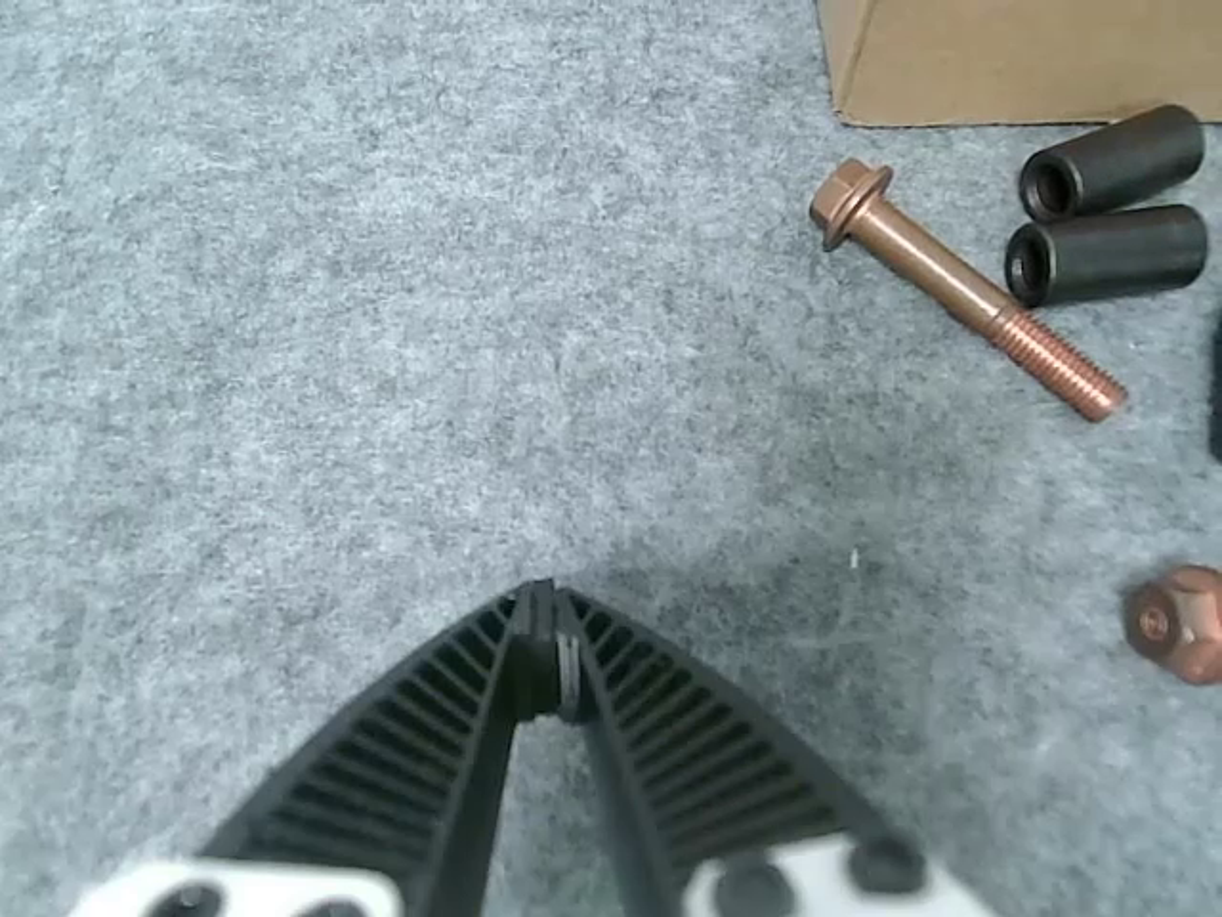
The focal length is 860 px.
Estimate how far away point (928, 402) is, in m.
0.178
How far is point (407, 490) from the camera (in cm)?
17.1
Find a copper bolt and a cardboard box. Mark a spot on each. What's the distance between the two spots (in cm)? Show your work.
Copper bolt: at (850, 209), depth ≈ 18.3 cm
Cardboard box: at (909, 62), depth ≈ 18.9 cm
Difference across the image ≈ 3.7 cm
Depth difference = 18.9 − 18.3 = 0.6 cm
Total distance = √(difference across the image² + depth difference²) = √(3.7² + 0.6²) = 3.7 cm
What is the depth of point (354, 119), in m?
0.210
